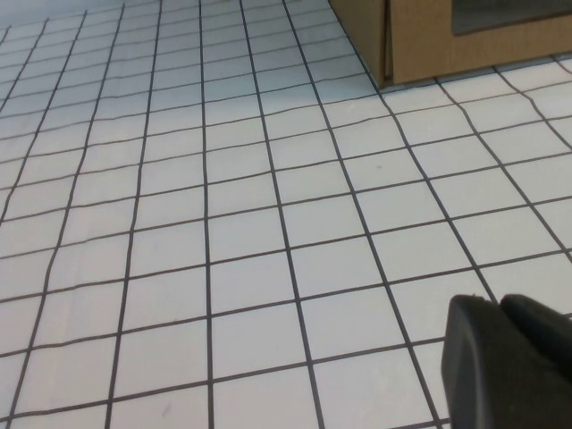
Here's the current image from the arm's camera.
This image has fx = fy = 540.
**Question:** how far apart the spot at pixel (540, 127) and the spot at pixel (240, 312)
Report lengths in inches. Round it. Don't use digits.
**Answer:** Ten inches.

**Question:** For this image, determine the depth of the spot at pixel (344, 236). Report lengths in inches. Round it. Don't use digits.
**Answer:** Thirteen inches.

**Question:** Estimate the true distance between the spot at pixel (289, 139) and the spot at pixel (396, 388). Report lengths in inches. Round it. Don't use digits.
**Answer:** Nine inches.

